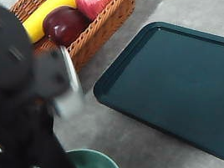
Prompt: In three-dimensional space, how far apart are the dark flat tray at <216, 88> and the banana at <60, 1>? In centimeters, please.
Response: ~29.5 cm

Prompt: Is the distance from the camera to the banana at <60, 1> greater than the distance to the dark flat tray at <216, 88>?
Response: yes

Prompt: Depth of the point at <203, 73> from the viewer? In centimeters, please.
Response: ~48.8 cm

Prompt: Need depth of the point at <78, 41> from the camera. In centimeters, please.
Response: ~52.2 cm

